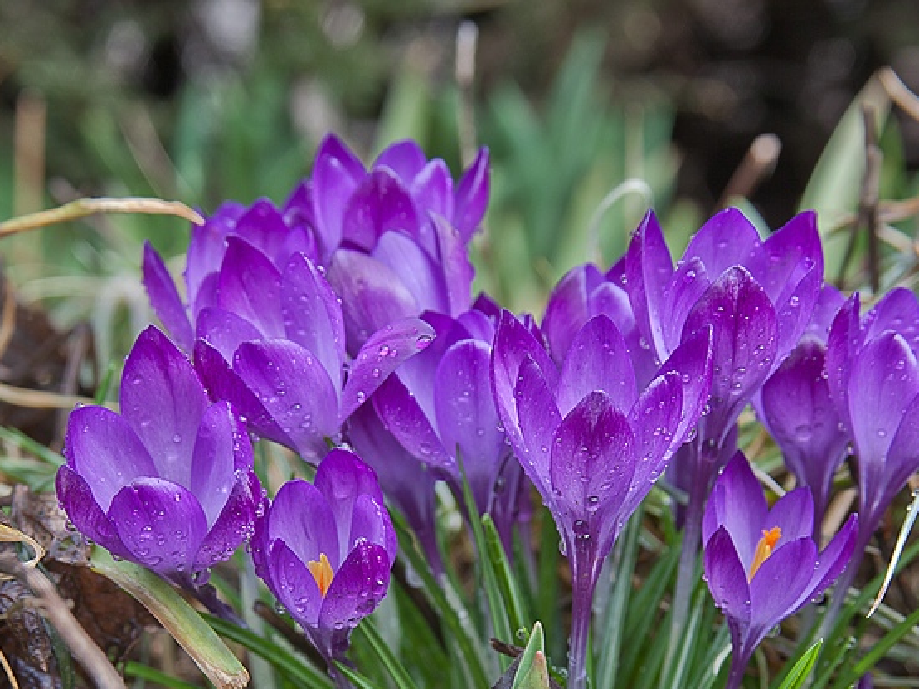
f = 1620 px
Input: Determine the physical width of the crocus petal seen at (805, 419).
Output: 16 mm
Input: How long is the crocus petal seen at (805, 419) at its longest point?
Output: 33 mm
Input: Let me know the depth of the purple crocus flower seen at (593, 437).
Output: 289 mm
